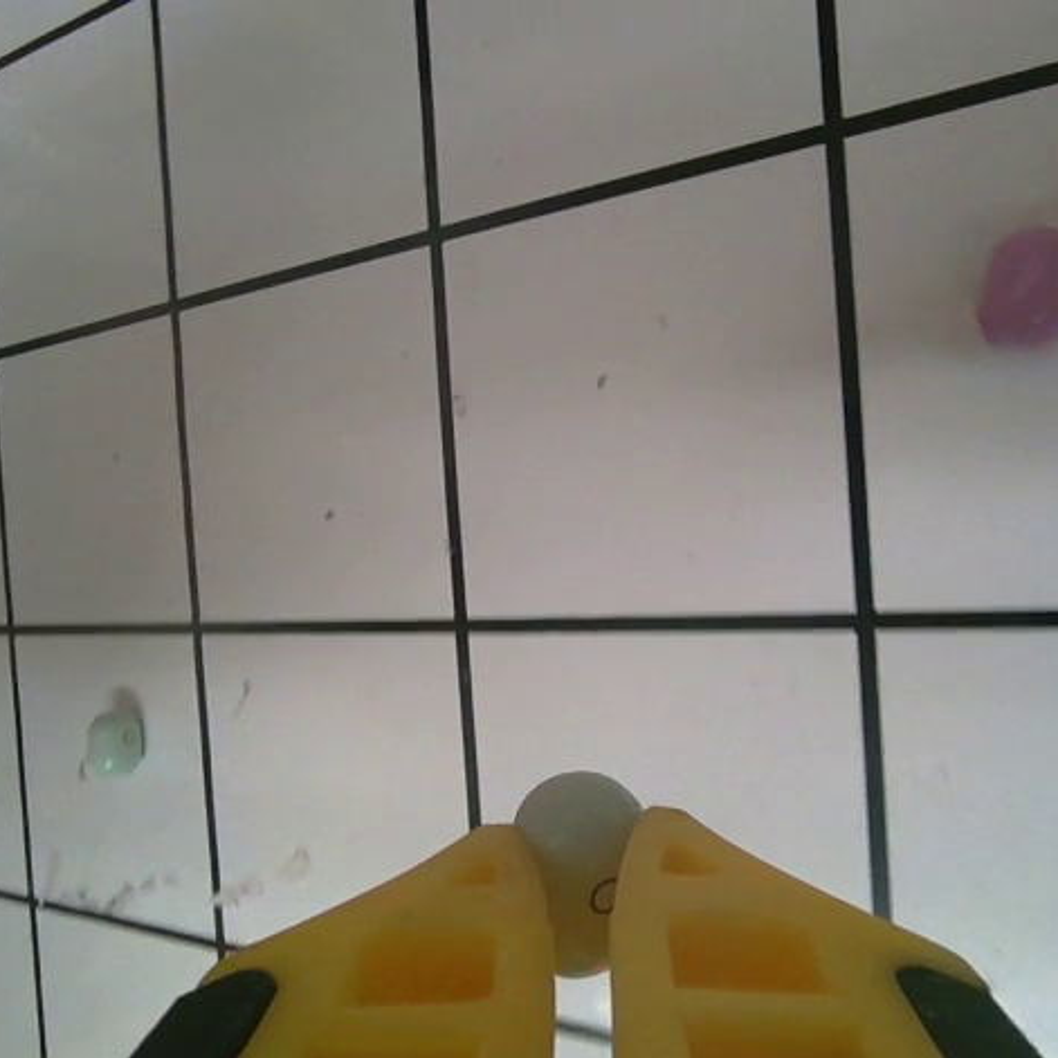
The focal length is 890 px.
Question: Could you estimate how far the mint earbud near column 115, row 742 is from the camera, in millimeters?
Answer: Approx. 280 millimeters

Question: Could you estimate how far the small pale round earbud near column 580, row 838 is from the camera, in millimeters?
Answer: Approx. 88 millimeters

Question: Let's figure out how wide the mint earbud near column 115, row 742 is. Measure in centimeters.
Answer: Approx. 1.7 centimeters

